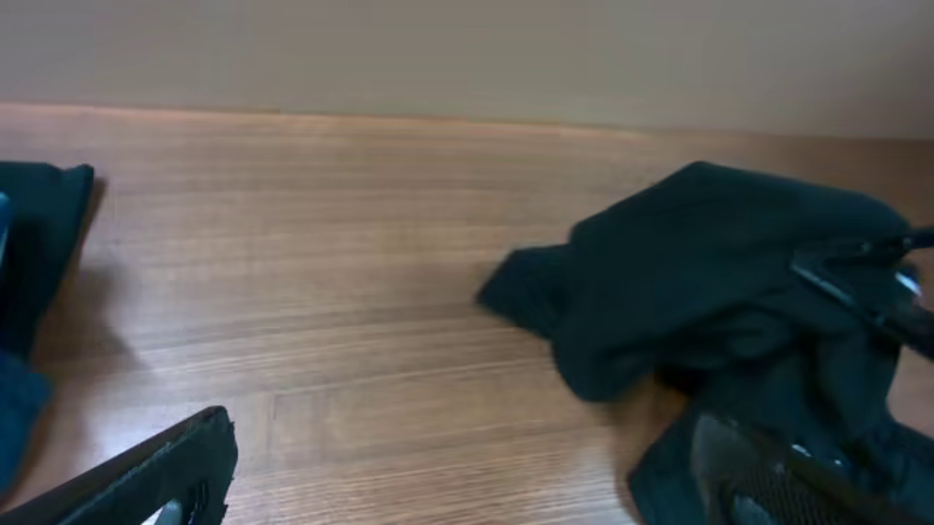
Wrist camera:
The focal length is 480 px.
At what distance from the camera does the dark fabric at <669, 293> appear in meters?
0.28 m

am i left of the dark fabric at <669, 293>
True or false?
true

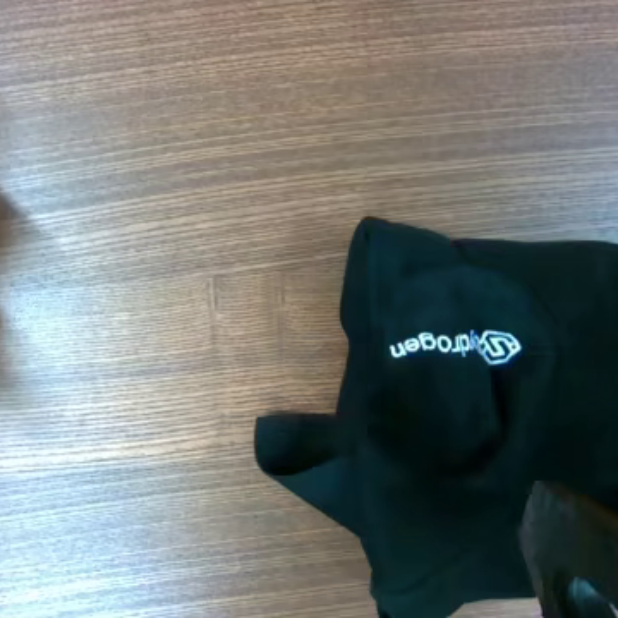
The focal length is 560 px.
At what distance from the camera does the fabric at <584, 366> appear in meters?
0.29 m

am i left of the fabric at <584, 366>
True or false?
true

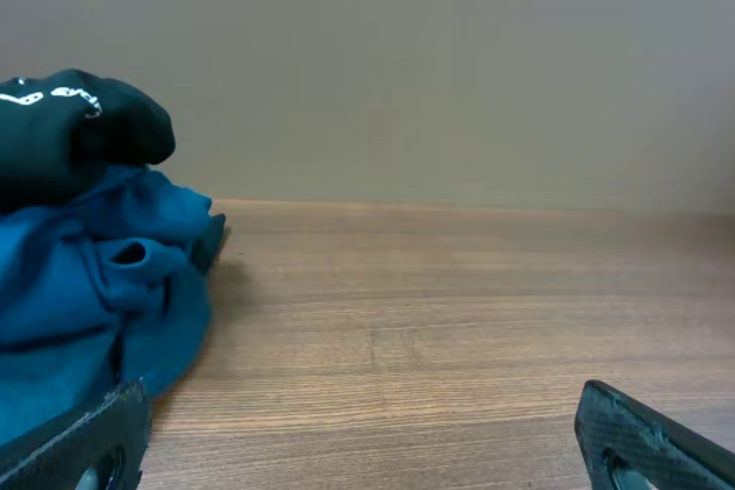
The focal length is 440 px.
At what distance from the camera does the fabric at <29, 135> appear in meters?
0.24 m

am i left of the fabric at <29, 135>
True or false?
false

